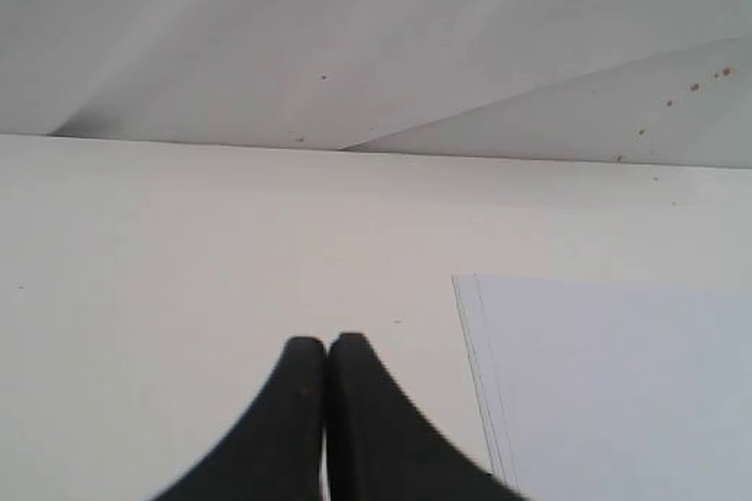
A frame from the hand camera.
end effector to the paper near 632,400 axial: 24.3 centimeters
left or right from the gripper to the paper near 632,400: Right
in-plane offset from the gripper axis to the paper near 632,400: 17.4 centimeters to the right; 16.3 centimeters down
